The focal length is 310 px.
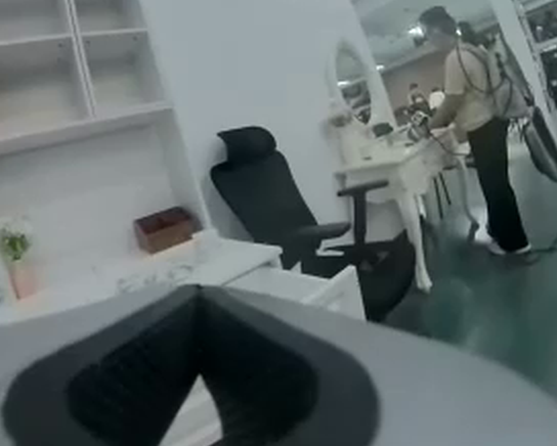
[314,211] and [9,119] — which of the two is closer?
[9,119]

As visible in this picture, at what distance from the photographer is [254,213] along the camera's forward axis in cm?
130.5

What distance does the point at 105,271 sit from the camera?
3.205ft

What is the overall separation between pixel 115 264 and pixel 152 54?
782 millimetres

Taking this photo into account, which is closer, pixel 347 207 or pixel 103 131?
pixel 103 131

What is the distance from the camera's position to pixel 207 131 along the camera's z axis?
4.297 ft

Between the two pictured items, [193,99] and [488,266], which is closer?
[193,99]

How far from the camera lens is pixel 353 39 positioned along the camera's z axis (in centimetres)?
208.6

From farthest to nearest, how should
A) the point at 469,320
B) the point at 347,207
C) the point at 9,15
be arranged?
the point at 347,207 → the point at 469,320 → the point at 9,15

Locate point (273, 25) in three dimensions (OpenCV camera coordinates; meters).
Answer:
(0.009, -1.153, 1.592)

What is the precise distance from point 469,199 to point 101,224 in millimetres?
2558

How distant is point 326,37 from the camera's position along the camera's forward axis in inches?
75.85

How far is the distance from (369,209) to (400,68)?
3.65m

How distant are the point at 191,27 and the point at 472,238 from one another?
2.28 meters

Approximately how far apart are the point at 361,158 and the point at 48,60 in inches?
66.94

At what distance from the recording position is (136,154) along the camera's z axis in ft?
3.71

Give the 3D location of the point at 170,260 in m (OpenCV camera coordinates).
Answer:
(-0.280, 0.109, 0.807)

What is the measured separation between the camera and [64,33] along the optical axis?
72.0 centimetres

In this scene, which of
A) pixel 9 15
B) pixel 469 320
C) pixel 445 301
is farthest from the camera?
pixel 445 301

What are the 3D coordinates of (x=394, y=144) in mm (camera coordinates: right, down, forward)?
(752, -472, 1935)

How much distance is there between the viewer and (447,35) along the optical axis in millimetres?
1626

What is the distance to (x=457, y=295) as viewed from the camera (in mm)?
1651

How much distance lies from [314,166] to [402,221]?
1.09m
